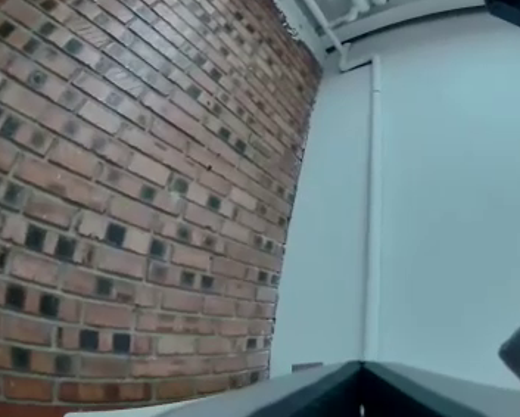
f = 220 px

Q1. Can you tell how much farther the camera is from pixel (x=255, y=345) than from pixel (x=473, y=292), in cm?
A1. about 35.5 cm

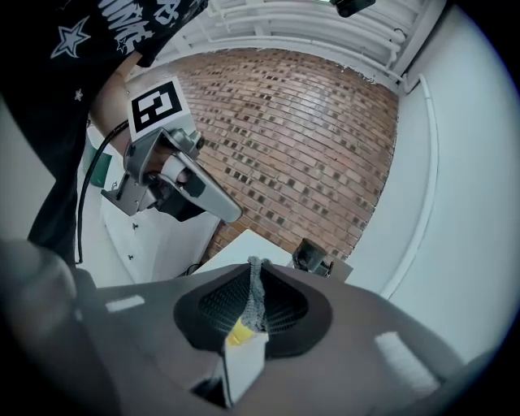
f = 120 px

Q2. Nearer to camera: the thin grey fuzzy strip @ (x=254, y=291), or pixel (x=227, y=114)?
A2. the thin grey fuzzy strip @ (x=254, y=291)

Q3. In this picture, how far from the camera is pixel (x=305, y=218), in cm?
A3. about 70.4 cm

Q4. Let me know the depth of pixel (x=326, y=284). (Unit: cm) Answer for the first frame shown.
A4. about 66.4 cm

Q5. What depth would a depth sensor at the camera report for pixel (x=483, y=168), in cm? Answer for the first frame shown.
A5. about 43.6 cm

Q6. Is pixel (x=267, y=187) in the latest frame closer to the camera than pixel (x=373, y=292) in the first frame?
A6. no

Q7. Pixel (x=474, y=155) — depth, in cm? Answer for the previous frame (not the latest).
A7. about 47.1 cm

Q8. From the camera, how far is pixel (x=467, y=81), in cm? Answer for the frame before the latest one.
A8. about 58.7 cm

